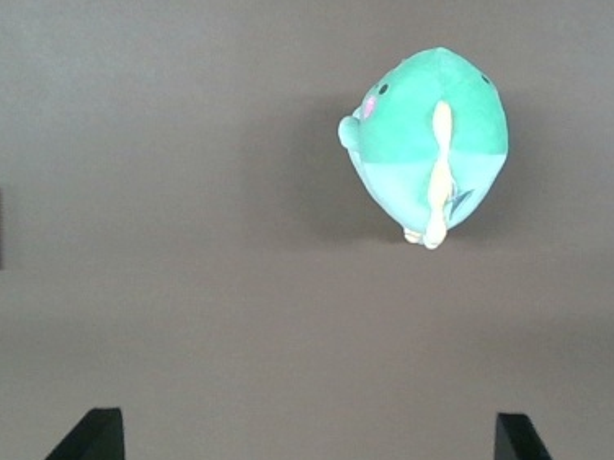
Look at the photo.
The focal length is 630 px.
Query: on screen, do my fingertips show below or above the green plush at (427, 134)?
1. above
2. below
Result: 2.
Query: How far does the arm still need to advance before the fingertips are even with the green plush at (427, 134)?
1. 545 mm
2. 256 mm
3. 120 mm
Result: 2.
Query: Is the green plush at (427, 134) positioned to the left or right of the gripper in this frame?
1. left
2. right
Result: 2.
